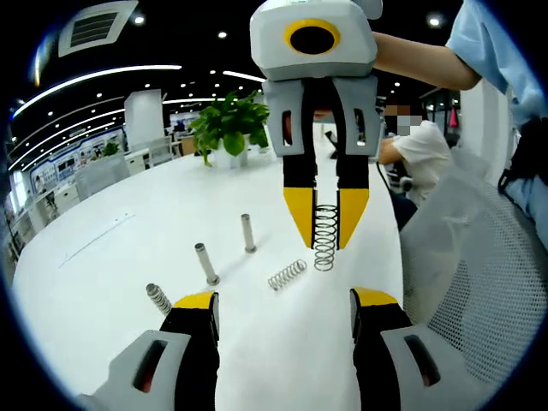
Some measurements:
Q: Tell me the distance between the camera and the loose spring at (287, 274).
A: 22.1 centimetres
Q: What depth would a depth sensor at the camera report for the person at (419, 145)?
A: 59.7 centimetres
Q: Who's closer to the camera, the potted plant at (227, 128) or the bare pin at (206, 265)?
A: the bare pin
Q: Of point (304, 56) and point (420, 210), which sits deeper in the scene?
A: point (420, 210)
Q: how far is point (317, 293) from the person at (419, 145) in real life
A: 79.4 centimetres
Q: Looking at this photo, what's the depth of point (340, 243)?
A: 12.6 centimetres
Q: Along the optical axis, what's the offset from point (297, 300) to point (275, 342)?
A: -4.6 centimetres
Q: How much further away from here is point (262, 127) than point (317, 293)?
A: 42.6 centimetres
